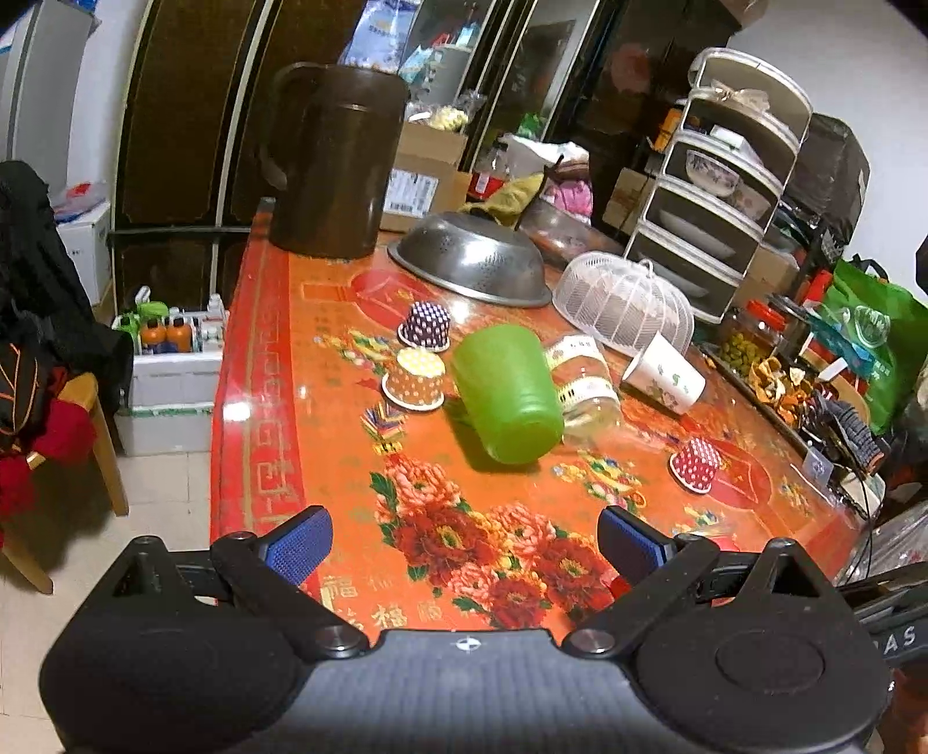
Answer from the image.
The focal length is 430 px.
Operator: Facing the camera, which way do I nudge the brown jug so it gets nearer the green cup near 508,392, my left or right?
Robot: left
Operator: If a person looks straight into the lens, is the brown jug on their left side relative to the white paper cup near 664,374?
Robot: no
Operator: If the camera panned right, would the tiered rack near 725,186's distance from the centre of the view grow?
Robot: no
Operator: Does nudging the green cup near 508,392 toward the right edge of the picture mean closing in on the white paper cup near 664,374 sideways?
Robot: yes
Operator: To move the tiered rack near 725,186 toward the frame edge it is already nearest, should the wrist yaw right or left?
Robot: left
